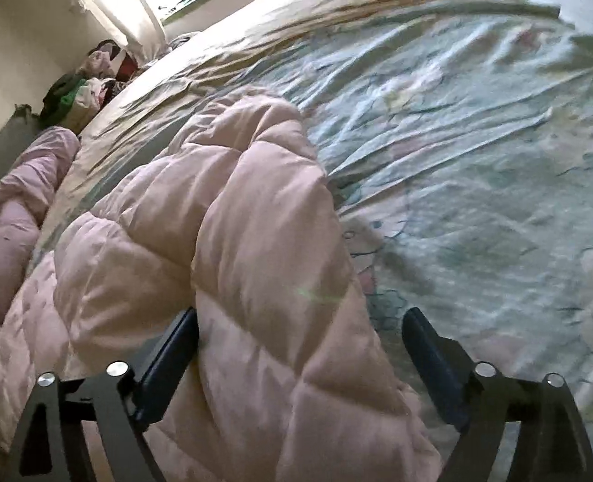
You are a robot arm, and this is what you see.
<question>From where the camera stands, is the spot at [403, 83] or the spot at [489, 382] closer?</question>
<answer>The spot at [489, 382].</answer>
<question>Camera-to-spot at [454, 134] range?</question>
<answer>0.188 m.</answer>
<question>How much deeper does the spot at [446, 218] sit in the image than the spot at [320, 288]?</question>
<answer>0.080 m.</answer>
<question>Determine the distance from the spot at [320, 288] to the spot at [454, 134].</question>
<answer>0.188 m.</answer>
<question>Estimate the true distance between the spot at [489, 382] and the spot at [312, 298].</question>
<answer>0.058 m.</answer>
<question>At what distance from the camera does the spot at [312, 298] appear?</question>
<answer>0.078 m.</answer>
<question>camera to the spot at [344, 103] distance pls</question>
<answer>0.266 m.</answer>
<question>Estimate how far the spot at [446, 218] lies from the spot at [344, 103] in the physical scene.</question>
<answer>0.173 m.</answer>
